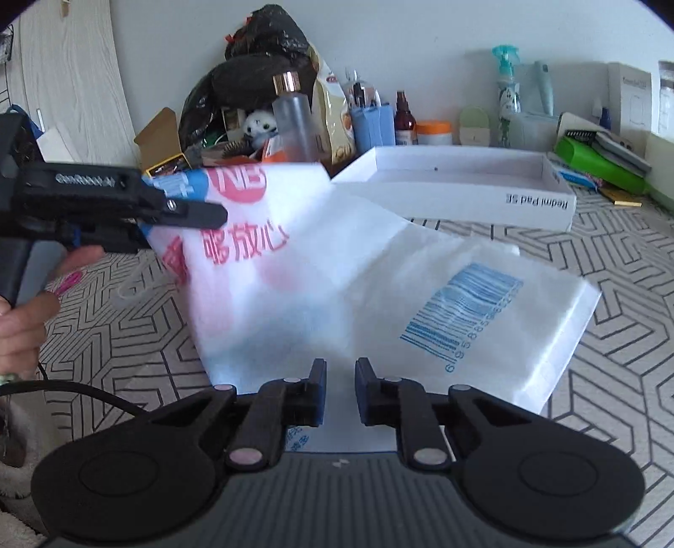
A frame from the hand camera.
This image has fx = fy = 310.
**Say which is more distant from the camera: the point at (x=492, y=75) or the white box near (x=463, y=189).**
the point at (x=492, y=75)

**Tell me how far into the scene the point at (x=425, y=76) sits, measured from the camera.**
roughly 482 mm

**How far off is the point at (x=514, y=220) from whoever took this picture?**
roughly 279 mm

**How far off is the point at (x=278, y=34) from whoever took this picture?**
roughly 457 mm

